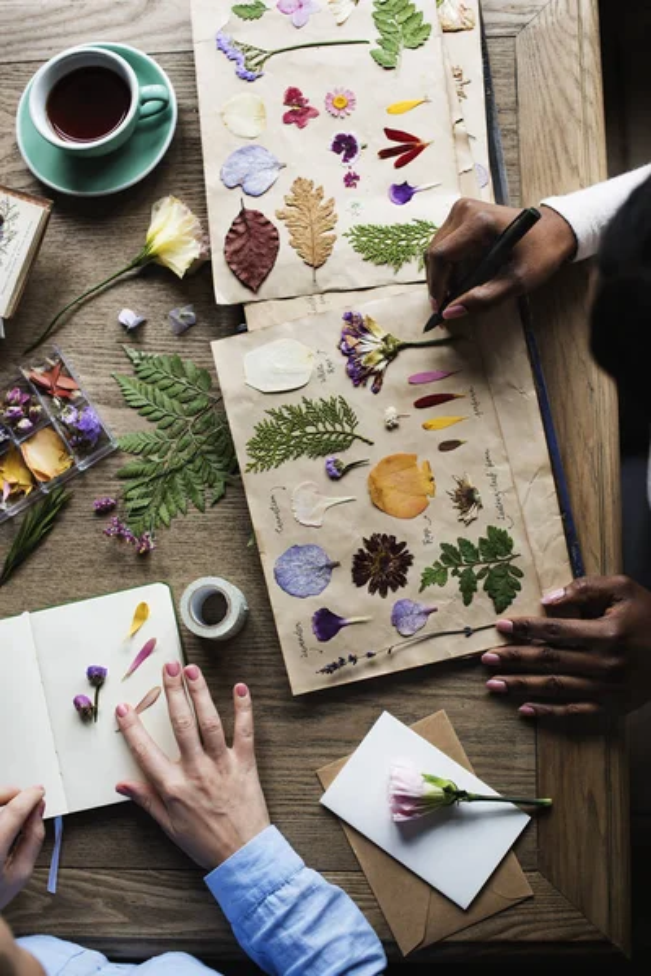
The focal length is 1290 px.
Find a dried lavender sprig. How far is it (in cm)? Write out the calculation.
Location: (399, 648)
Edge pixels: (316, 672), (493, 623)
Span in pixels = √((493 - 316)² + (672 - 623)²) = 184 px
Physical span ≈ 16.5 cm
Distance from the camera = focal length · physical span / span in pixels = 1290 · 16.5 / 184 = 115.7 cm
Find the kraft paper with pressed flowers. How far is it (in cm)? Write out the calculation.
Location: (393, 506)
Edge pixels: (331, 311), (432, 659)
Span in pixels = √((432 - 331)² + (659 - 311)²) = 362 px
Physical span ≈ 32.8 cm
Distance from the camera = focal length · physical span / span in pixels = 1290 · 32.8 / 362 = 116.9 cm
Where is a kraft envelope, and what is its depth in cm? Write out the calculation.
Location: (415, 893)
Edge pixels: (412, 727), (445, 936)
Span in pixels = √((445 - 412)² + (936 - 727)²) = 212 px
Physical span ≈ 18.6 cm
Distance from the camera = focal length · physical span / span in pixels = 1290 · 18.6 / 212 = 113.2 cm
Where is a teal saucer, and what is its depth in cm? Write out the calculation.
Location: (116, 161)
Edge pixels: (38, 178), (174, 101)
Span in pixels = √((174 - 38)² + (178 - 101)²) = 156 px
Physical span ≈ 14.7 cm
Distance from the camera = focal length · physical span / span in pixels = 1290 · 14.7 / 156 = 121.6 cm
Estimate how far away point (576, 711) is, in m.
1.157
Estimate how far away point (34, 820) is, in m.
1.141
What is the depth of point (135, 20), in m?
1.226
